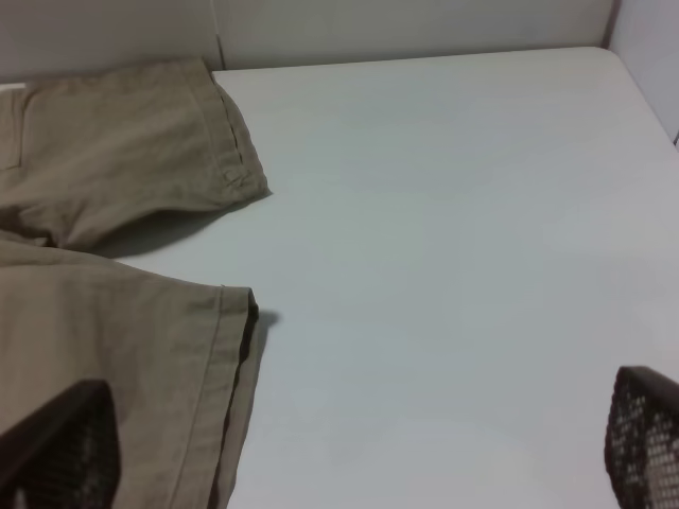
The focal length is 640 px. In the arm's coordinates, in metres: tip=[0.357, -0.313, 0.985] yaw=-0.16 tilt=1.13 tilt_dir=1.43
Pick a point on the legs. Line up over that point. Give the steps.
Legs: at (117, 366)
Spot straight below the gripper: below the picture
Offset right in the picture ≈ -0.161 m
Offset up in the picture ≈ 0.174 m
Picture right, in the arm's axes = (cos(yaw), sin(yaw)) = (cos(-0.16), sin(-0.16)) = (0.987, -0.159)
Picture up, in the arm's axes = (-sin(yaw), cos(yaw)) = (0.159, 0.987)
Move = offset right × picture right + offset up × picture up = -0.161 × (0.987, -0.159) + 0.174 × (0.159, 0.987) = (-0.131, 0.197) m
Target = tip + move = (0.357, -0.313) + (-0.131, 0.197) = (0.226, -0.116) m
Distance to move = √((-0.131)² + 0.197²) = 0.237 m
Already lined up (within 0.02 m)? 0.237 ≥ 0.02, so no
